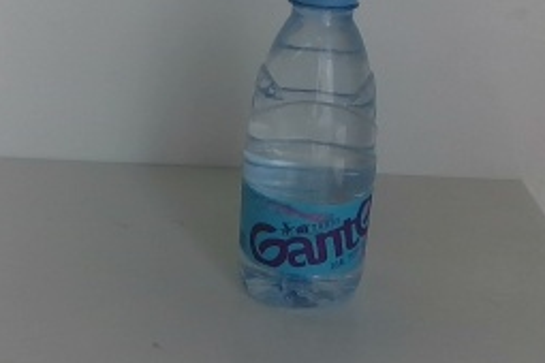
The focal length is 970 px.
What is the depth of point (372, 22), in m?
0.63
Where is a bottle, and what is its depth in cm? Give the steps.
Pixel: (310, 127)
Endpoints: (249, 131), (375, 138)
Apparent size = √((375 − 249)² + (138 − 131)²) = 126 px
Physical size ≈ 6.3 cm
Depth = focal length × physical size / apparent size = 970 × 6.3 / 126 = 48.5 cm
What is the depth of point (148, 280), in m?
0.52
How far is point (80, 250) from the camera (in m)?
0.55
